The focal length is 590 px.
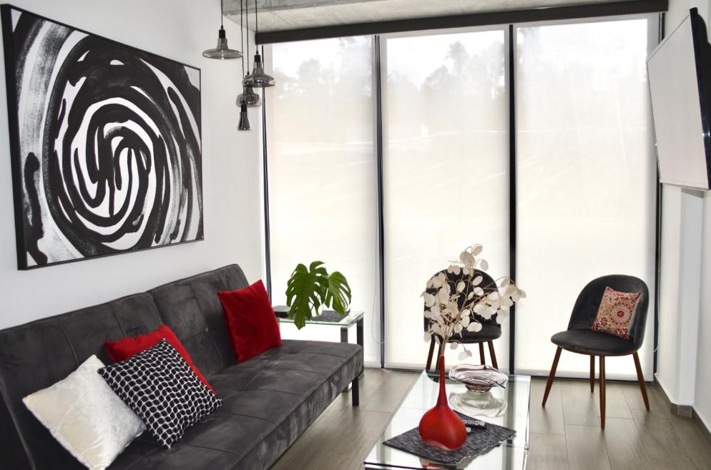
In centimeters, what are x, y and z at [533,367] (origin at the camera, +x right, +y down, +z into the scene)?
(137, 102, 457)

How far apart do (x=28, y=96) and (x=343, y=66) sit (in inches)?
104

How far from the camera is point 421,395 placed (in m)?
3.13

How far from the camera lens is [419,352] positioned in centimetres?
476

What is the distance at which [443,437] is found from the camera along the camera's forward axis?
96.0 inches

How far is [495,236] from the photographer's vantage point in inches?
179

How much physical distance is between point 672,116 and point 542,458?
1.97 meters

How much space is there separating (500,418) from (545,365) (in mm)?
1920

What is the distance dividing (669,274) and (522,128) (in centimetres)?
144

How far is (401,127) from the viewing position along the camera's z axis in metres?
4.67

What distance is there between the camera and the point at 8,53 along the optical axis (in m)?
2.49

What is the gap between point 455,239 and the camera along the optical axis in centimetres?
462

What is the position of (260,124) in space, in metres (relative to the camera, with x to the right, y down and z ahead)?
(-0.79, -0.92, 4.98)

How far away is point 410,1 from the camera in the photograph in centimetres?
412

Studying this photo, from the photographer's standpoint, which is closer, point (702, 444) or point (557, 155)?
point (702, 444)

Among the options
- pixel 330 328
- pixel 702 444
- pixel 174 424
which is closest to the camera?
pixel 174 424

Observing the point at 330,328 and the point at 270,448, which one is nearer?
the point at 270,448

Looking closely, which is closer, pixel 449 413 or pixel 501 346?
pixel 449 413

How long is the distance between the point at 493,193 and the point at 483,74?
2.95 ft

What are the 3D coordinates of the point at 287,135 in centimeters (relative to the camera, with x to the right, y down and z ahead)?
(-57, -82, 493)

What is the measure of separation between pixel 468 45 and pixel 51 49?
2929 mm

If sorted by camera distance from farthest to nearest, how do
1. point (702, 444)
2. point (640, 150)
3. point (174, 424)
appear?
point (640, 150) → point (702, 444) → point (174, 424)

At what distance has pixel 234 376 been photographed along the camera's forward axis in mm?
3290
